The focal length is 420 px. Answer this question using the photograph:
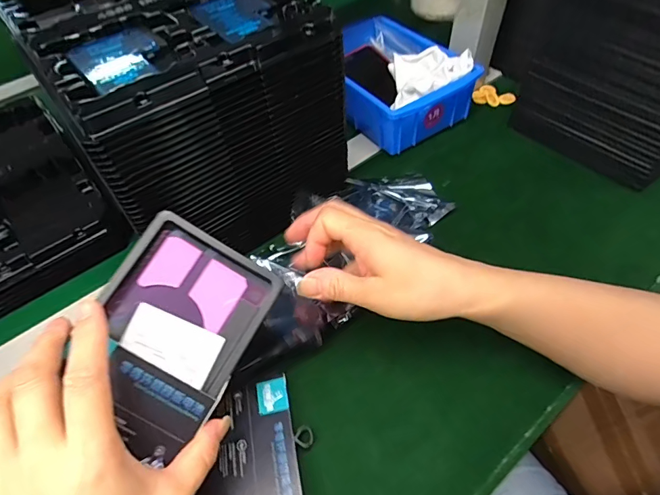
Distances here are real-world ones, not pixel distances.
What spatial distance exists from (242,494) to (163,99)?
26.7cm

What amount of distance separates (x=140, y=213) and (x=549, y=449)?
63.6cm

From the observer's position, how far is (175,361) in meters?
0.266

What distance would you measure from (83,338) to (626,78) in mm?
490

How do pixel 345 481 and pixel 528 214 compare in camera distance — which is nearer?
pixel 345 481

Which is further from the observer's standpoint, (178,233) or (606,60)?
(606,60)

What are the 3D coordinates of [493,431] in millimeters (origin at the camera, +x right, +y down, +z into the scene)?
(119, 134, 307)

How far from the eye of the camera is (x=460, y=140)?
0.517m

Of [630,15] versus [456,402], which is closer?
[456,402]

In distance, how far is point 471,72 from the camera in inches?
18.88

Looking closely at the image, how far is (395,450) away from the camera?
0.997ft

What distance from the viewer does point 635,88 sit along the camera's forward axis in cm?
39.5

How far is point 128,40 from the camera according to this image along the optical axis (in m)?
0.334

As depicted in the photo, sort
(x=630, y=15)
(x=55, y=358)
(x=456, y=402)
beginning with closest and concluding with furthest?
(x=55, y=358)
(x=456, y=402)
(x=630, y=15)

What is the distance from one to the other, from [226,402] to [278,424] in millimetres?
44

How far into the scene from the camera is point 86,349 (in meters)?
0.216

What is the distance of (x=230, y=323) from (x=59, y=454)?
0.367ft

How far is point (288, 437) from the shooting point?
0.297 m

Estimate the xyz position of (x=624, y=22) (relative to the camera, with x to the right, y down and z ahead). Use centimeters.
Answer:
(26.3, -20.0, 37.6)

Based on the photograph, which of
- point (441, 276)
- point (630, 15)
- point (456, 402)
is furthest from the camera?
point (630, 15)

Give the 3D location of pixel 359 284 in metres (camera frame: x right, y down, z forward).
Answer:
(0.020, 0.025, 0.283)

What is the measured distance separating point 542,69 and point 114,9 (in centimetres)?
42.3

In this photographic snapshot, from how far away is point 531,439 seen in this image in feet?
0.993
